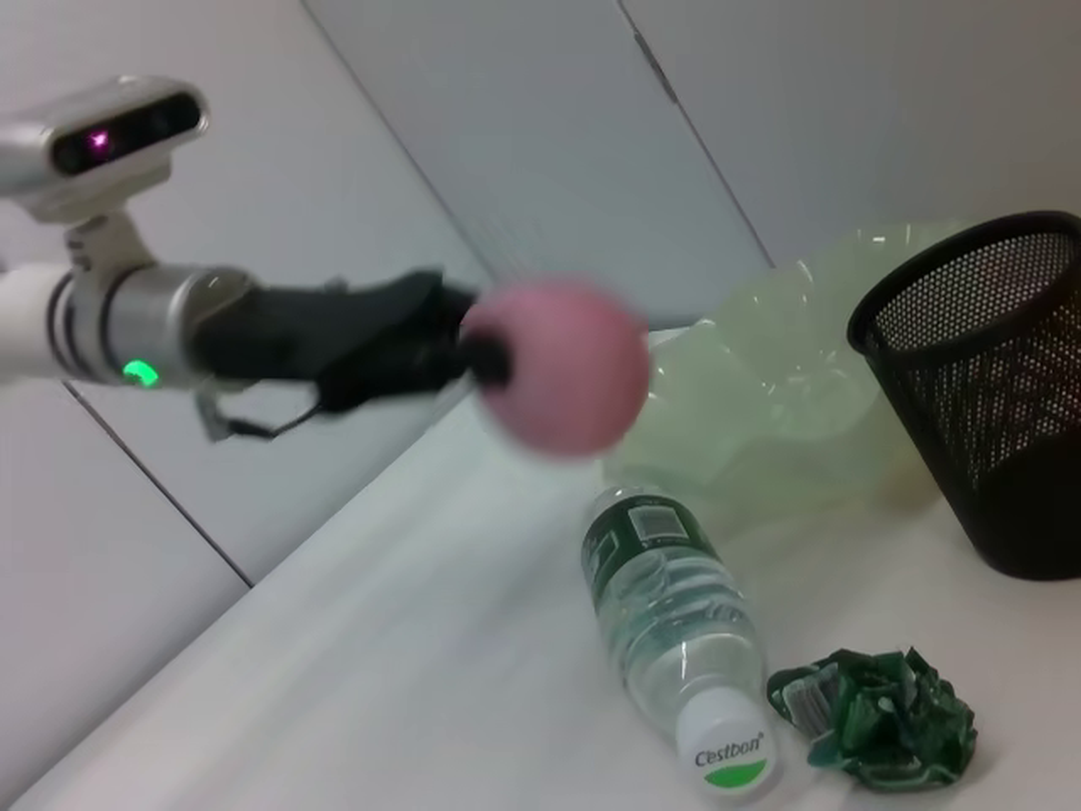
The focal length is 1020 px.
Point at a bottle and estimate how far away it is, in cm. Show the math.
Pixel: (684, 651)
Edge pixels: (616, 665), (748, 619)
Size in pixels = sqrt((748 - 616)**2 + (665 - 619)**2) = 140 px
Physical size ~ 5.3 cm
Distance from the camera = focal length * physical size / size in pixels = 1020 * 5.3 / 140 = 38.6 cm
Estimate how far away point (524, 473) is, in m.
0.740
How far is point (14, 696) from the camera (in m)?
0.803
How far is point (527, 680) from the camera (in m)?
0.511
